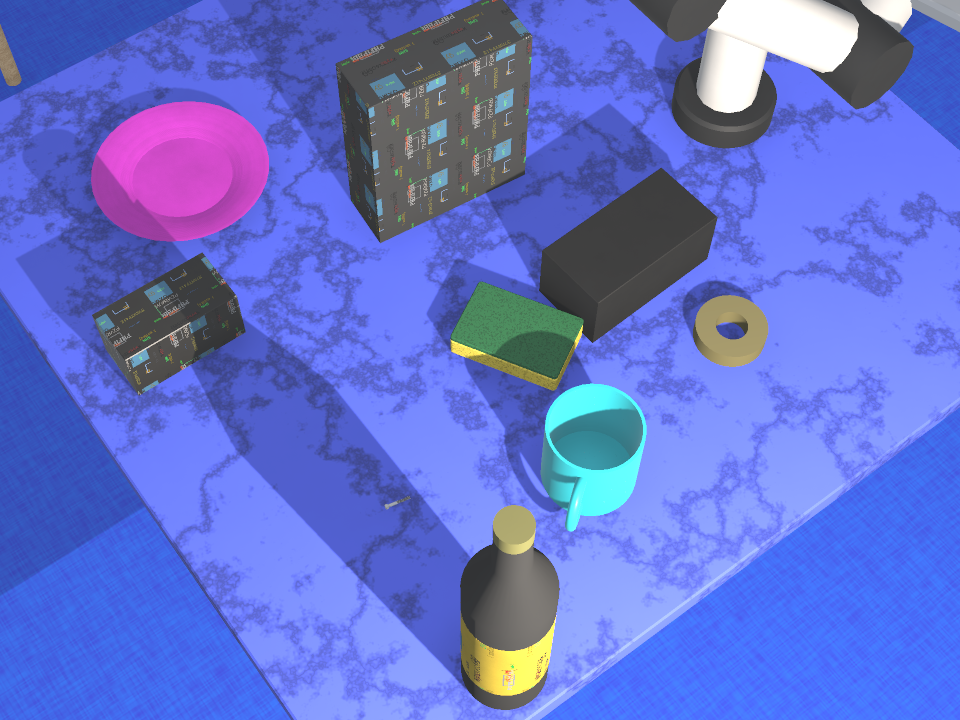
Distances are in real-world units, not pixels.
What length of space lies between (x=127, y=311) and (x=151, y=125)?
10.98 inches

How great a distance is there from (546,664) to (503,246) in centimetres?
47.1

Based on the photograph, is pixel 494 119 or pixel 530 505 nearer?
pixel 530 505

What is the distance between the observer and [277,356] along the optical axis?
4.653ft

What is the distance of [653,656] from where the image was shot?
6.800 feet

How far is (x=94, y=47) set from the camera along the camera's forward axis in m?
2.660

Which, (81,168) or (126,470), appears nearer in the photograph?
(126,470)

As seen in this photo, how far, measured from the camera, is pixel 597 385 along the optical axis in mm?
1302

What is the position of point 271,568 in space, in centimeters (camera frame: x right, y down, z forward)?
(-18.9, 18.9, 130.4)

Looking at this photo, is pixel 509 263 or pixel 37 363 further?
pixel 37 363

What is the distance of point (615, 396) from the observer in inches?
51.44

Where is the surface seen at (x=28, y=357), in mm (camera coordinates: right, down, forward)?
(-726, -4, 2319)

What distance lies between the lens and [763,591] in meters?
2.125

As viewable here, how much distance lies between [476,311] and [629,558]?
28.6cm

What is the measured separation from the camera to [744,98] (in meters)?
1.521

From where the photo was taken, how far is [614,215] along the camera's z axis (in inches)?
55.87

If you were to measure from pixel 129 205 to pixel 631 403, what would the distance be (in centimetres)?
57.6

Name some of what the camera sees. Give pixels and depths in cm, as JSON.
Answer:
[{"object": "sponge", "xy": [516, 335], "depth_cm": 139.9}, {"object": "plate", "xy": [180, 171], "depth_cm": 152.9}]
